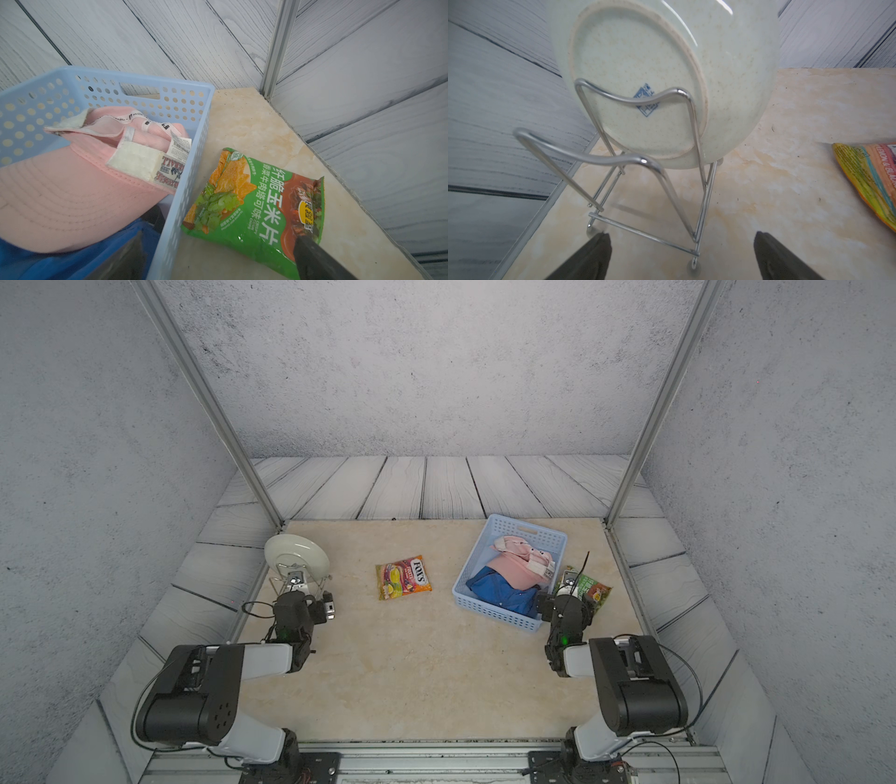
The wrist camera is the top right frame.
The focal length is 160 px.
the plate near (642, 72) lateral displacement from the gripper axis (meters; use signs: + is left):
0.021
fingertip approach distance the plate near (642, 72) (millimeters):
42
